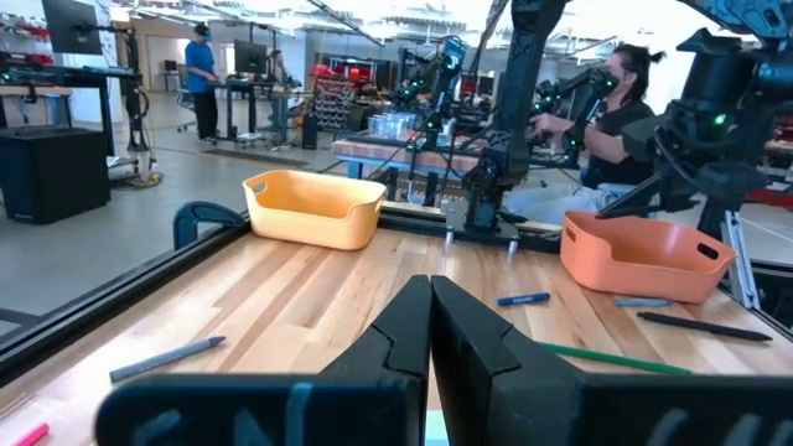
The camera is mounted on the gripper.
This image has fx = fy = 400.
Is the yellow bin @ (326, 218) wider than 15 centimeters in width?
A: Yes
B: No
A
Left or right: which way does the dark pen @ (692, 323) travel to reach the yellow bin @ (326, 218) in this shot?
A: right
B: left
B
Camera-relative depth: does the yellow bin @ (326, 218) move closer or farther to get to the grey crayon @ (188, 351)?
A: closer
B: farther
A
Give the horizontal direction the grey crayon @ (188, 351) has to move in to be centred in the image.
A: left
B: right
B
